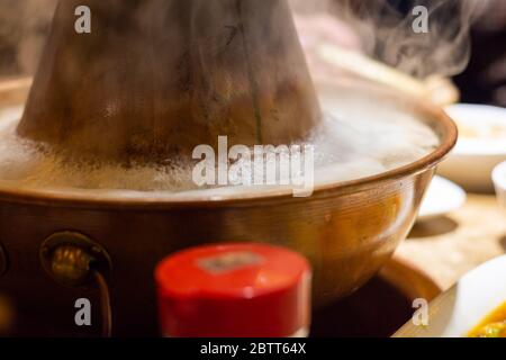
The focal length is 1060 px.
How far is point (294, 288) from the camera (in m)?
0.44
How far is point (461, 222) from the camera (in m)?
0.82
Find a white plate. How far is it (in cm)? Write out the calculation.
Location: (441, 199)
Opposite edges: (418, 216), (458, 186)
Size in pixels = √((458 - 418)² + (216 - 186)²) = 50 px
True size ≈ 3.9 cm
Depth = focal length · true size / size in pixels = 1060 · 3.9 / 50 = 82.7 cm
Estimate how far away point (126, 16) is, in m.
0.62
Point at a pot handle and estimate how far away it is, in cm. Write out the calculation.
Location: (79, 268)
Opposite edges: (54, 234), (111, 329)
Size in pixels = √((111 - 54)² + (329 - 234)²) = 111 px
True size ≈ 5.8 cm
Depth = focal length · true size / size in pixels = 1060 · 5.8 / 111 = 55.4 cm
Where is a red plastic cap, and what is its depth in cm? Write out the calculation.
Location: (234, 291)
Opposite edges: (159, 294), (309, 290)
Size in pixels = √((309 - 159)² + (294 - 290)²) = 150 px
True size ≈ 6.3 cm
Depth = focal length · true size / size in pixels = 1060 · 6.3 / 150 = 44.5 cm
